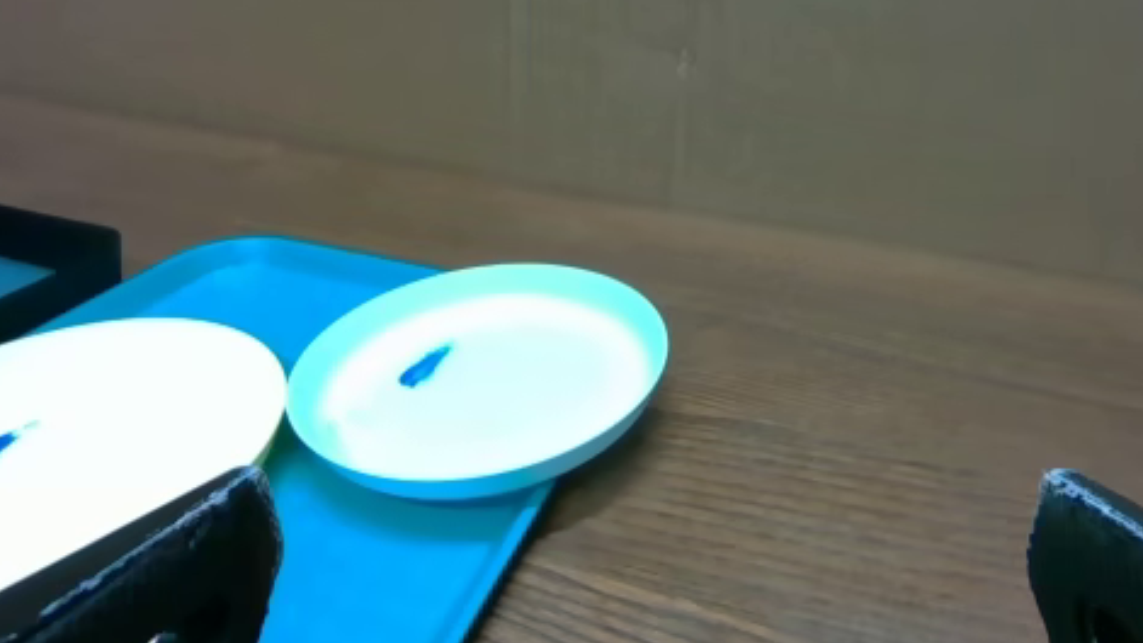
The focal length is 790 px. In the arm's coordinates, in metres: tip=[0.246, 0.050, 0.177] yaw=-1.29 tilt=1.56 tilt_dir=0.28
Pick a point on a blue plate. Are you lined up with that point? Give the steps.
Blue plate: at (481, 379)
Going straight down, the gripper lands: below the image
Offset right in the image ~ -0.080 m
Offset up in the image ~ 0.267 m
Image right, in the arm's axes = (cos(yaw), sin(yaw)) = (cos(-1.29), sin(-1.29)) = (0.277, -0.961)
Image up, in the arm's axes = (-sin(yaw), cos(yaw)) = (0.961, 0.277)
Move = offset right * image right + offset up * image up = -0.080 * (0.277, -0.961) + 0.267 * (0.961, 0.277) = (0.234, 0.151) m
Goal = tip + move = (0.246, 0.050) + (0.234, 0.151) = (0.480, 0.201) m
Length of the move = sqrt(0.234**2 + 0.151**2) = 0.278 m
Lined up (within 0.02 m)? 0.278 >= 0.02, so no
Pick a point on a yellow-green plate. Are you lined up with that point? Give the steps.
Yellow-green plate: at (52, 425)
Going straight down, the gripper lands: below the image
Offset right in the image ~ -0.274 m
Offset up in the image ~ 0.219 m
Image right, in the arm's axes = (cos(yaw), sin(yaw)) = (cos(-1.29), sin(-1.29)) = (0.277, -0.961)
Image up, in the arm's axes = (-sin(yaw), cos(yaw)) = (0.961, 0.277)
Move = offset right * image right + offset up * image up = -0.274 * (0.277, -0.961) + 0.219 * (0.961, 0.277) = (0.135, 0.324) m
Goal = tip + move = (0.246, 0.050) + (0.135, 0.324) = (0.381, 0.374) m
Length of the move = sqrt(0.135**2 + 0.324**2) = 0.351 m
Lined up (within 0.02 m)? 0.351 >= 0.02, so no
